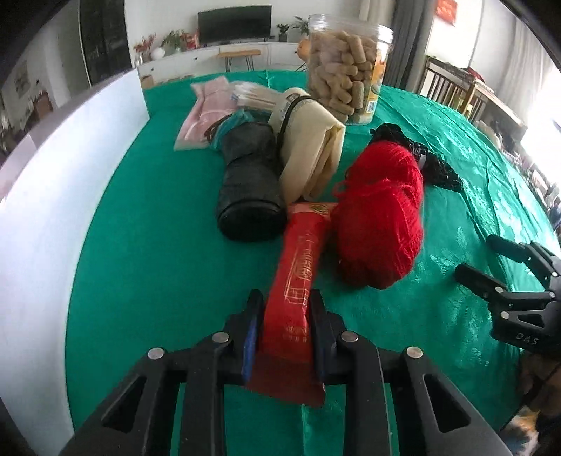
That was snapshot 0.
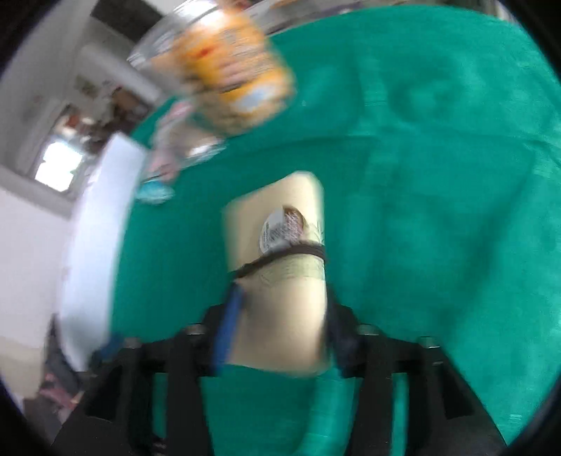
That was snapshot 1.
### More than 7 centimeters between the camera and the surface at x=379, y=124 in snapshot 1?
Yes.

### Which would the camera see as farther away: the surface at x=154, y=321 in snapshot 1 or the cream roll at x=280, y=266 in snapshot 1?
surface at x=154, y=321 in snapshot 1

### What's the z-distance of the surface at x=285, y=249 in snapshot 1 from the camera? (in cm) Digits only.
10.5

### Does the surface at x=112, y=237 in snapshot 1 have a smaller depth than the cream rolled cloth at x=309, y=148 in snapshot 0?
No.

